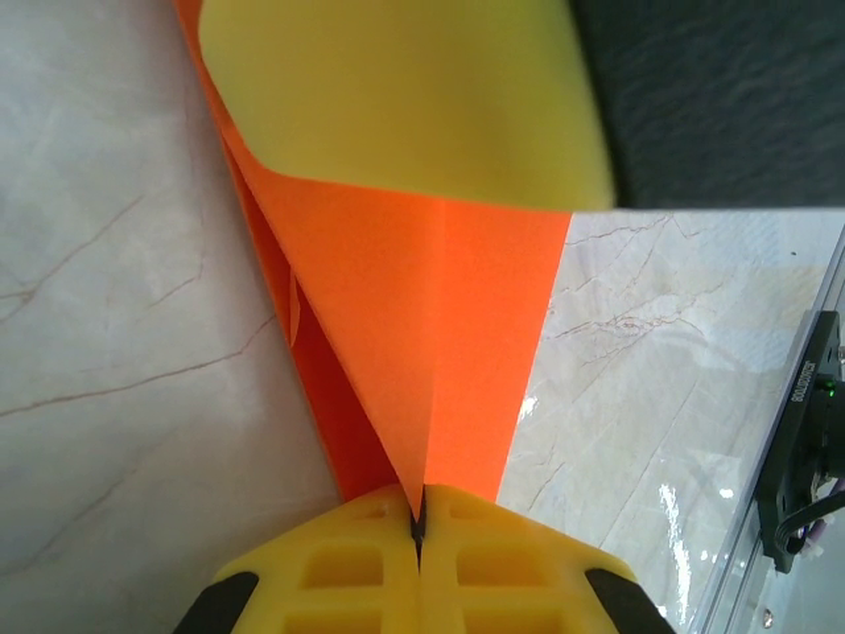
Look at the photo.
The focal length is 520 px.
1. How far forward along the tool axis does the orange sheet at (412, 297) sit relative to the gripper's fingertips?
1.4 centimeters from the fingertips.
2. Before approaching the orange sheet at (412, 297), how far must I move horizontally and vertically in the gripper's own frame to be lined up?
Go 0.1 centimeters left and 3.6 centimeters up.
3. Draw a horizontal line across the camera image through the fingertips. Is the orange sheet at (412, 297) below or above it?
The orange sheet at (412, 297) appears above the fingertips in the camera image.
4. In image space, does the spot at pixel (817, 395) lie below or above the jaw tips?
The spot at pixel (817, 395) appears above the jaw tips in the image.
